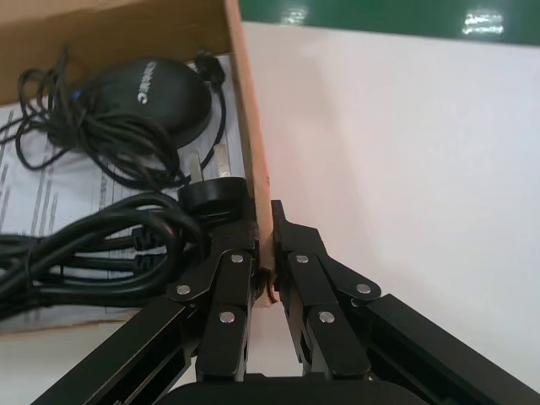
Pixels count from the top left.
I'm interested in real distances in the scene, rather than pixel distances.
pixel (482, 369)–pixel (363, 126) distance: 171 mm.
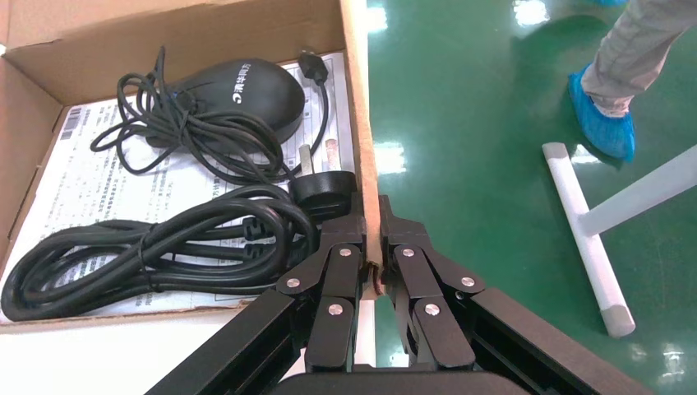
pixel (461, 353)–pixel (627, 241) distance: 937 mm.
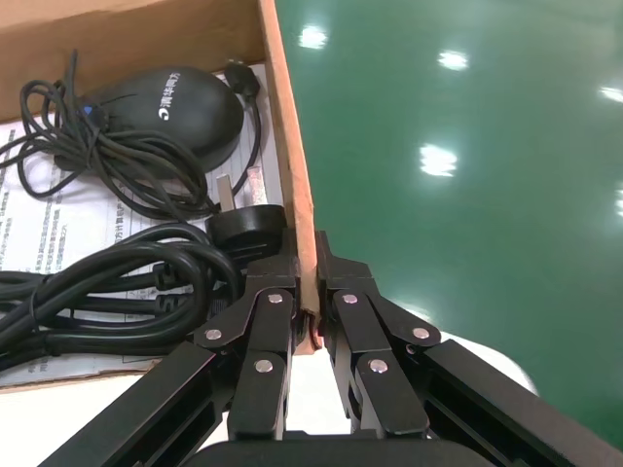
pixel (380, 394)–pixel (383, 382) distance: 3 mm.
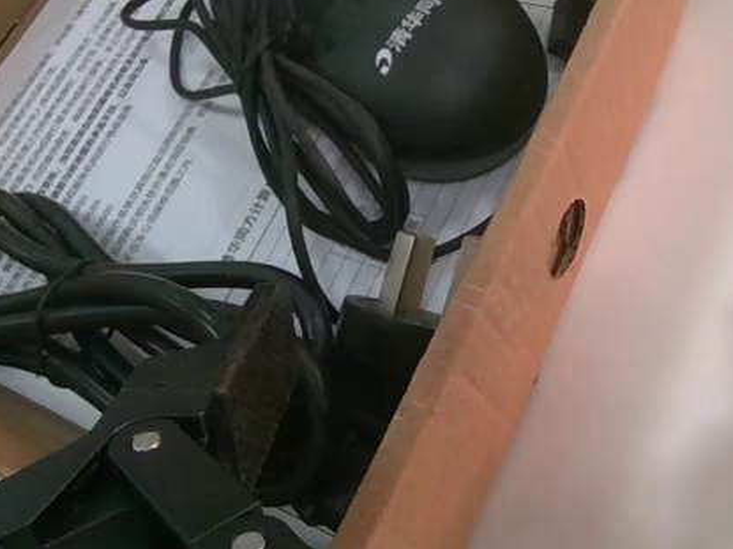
pixel (541, 530)–the storage box at (514, 309) distance: 54 mm.
